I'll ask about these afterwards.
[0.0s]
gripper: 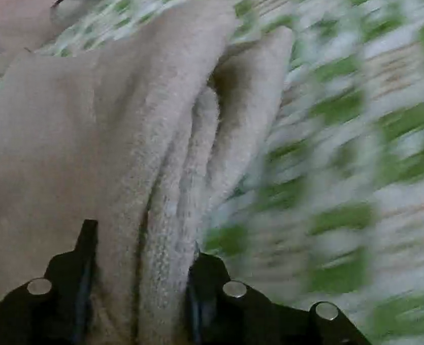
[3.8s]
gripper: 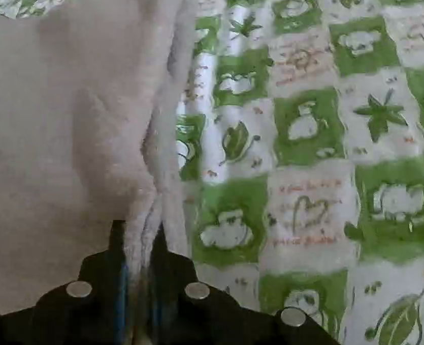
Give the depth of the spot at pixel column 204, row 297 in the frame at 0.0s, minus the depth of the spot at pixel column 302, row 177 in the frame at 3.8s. -6.5 cm
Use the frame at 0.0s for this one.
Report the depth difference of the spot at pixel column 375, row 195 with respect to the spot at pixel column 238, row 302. 6.8 cm
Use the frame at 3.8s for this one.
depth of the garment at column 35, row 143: 15.5 cm
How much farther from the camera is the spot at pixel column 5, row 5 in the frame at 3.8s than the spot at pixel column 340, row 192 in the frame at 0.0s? 22.9 cm
